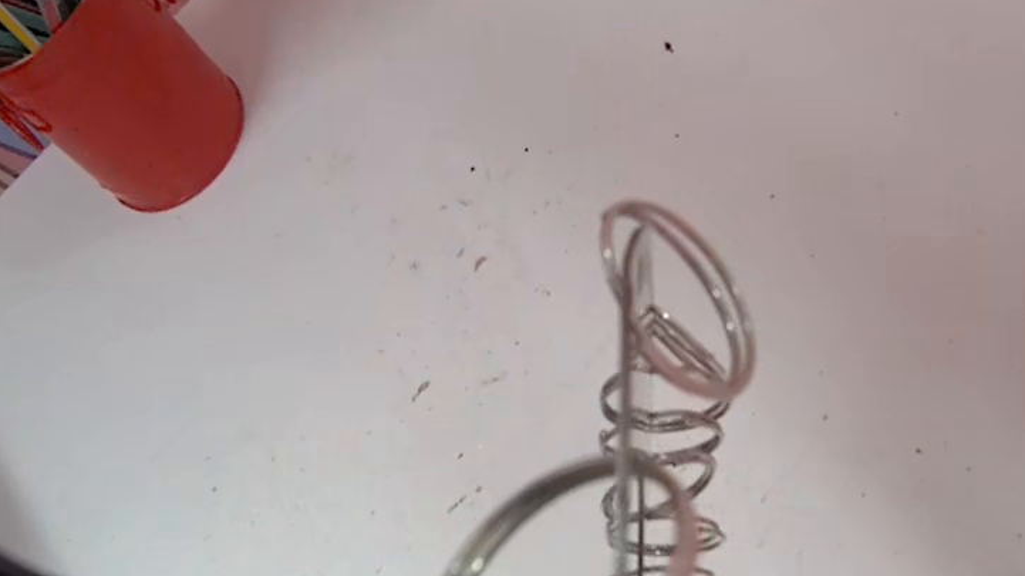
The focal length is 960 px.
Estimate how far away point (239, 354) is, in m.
0.483
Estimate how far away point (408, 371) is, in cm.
44.8
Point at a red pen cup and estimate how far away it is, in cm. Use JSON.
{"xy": [124, 91], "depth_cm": 47.6}
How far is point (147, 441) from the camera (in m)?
0.480
